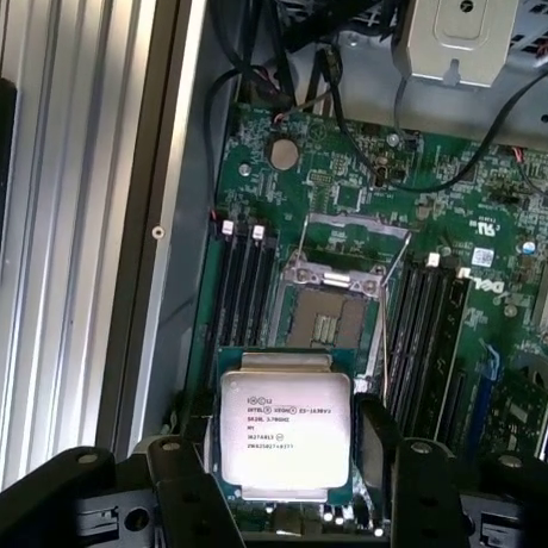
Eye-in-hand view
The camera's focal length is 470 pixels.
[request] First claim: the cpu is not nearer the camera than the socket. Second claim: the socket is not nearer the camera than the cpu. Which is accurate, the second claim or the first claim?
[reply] The second claim
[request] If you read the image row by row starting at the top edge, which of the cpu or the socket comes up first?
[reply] The socket
